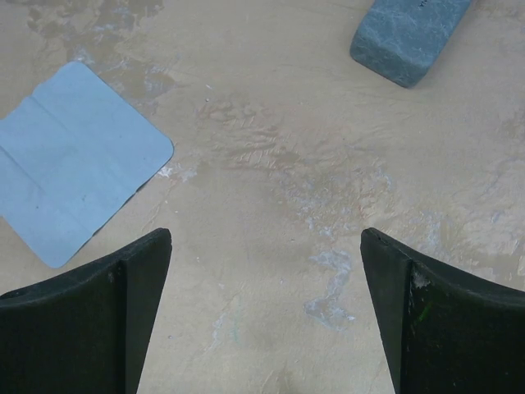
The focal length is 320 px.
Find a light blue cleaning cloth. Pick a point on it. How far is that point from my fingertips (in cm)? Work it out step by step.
Where the fingertips would meet: at (265, 235), depth ≈ 15.0 cm
Light blue cleaning cloth: at (79, 151), depth ≈ 27.0 cm
Ahead = object depth - fingertip depth = 27.0 - 15.0 = 12.0 cm
Right of the fingertips ≈ -15.9 cm
Down from the fingertips ≈ -5.8 cm
Total distance = √(ahead² + right² + down²) = √(12.0² + (-15.9)² + (-5.8)²) = 20.7 cm
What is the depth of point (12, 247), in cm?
25.3
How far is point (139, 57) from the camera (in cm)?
28.8
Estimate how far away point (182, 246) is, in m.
0.25
